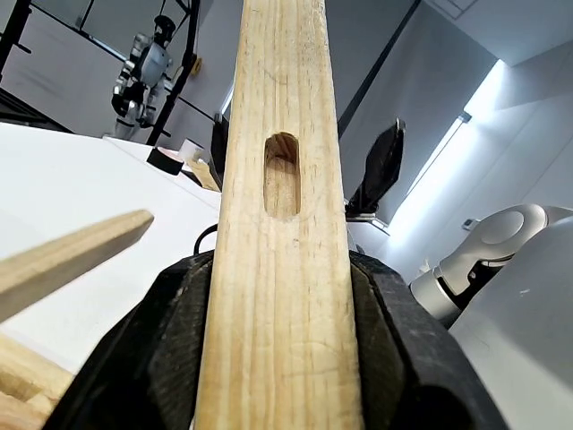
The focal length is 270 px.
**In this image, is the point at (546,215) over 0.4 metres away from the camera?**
nope

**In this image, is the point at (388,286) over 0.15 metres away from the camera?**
nope

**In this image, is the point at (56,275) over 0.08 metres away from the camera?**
yep

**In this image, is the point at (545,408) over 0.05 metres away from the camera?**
yep

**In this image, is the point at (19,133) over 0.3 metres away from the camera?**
yep

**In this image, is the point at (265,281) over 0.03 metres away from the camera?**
yep

